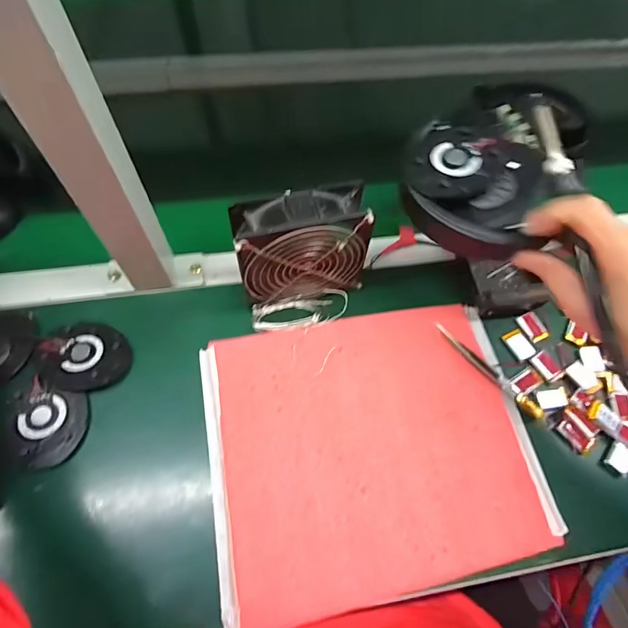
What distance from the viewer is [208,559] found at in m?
0.322

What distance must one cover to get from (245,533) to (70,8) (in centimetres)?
90.6

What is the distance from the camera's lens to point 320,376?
0.385 metres

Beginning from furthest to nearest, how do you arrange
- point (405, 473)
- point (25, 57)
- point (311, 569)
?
point (405, 473), point (311, 569), point (25, 57)

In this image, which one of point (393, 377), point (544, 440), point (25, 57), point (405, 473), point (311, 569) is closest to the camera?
point (25, 57)

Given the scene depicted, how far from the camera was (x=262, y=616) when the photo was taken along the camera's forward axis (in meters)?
0.300

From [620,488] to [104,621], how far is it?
0.440 meters

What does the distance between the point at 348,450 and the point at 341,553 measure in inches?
3.00

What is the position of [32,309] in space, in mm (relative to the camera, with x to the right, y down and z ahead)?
(-276, -4, 401)

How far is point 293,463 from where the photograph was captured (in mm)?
347

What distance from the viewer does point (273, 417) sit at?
0.365 m

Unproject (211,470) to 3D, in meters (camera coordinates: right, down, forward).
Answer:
(-0.086, 0.133, 0.349)

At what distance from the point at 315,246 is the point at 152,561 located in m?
0.280

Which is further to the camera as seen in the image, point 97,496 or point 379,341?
point 379,341

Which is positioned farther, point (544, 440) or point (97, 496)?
point (544, 440)

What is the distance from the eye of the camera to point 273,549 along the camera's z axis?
31.9 centimetres

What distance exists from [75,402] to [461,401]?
0.349 meters

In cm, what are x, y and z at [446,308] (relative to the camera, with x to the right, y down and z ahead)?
(13.9, -0.6, 42.3)

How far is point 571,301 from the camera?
28.6 cm

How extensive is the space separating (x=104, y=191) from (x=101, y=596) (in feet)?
0.982

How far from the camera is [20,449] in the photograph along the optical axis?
340mm

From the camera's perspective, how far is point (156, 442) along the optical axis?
1.181 feet

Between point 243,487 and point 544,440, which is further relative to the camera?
point 544,440
